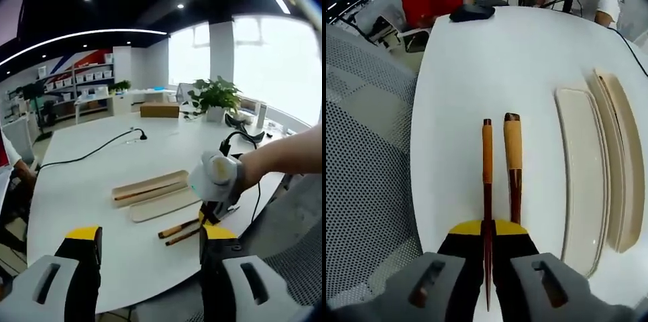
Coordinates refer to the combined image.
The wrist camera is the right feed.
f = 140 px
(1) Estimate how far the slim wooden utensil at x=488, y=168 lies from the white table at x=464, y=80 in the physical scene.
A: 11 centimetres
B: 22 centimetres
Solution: A
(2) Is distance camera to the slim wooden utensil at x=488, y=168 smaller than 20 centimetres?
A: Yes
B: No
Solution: A
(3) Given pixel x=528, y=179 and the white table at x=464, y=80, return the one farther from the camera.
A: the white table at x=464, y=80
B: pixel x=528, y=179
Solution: A
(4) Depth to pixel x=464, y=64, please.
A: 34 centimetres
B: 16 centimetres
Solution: B
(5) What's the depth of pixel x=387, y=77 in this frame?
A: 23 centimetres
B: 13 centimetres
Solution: B
